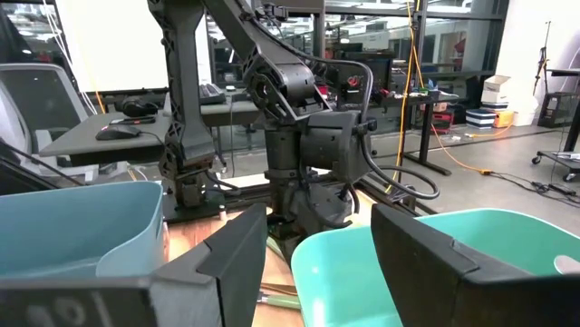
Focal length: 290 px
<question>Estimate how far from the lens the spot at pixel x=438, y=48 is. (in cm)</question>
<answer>421.7 cm</answer>
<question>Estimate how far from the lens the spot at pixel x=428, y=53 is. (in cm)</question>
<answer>418.3 cm</answer>
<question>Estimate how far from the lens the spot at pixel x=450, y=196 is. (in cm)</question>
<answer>251.3 cm</answer>
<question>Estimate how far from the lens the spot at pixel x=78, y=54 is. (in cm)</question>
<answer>249.0 cm</answer>
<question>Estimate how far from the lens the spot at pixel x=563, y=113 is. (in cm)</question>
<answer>422.9 cm</answer>
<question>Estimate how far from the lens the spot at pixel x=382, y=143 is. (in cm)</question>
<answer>367.0 cm</answer>
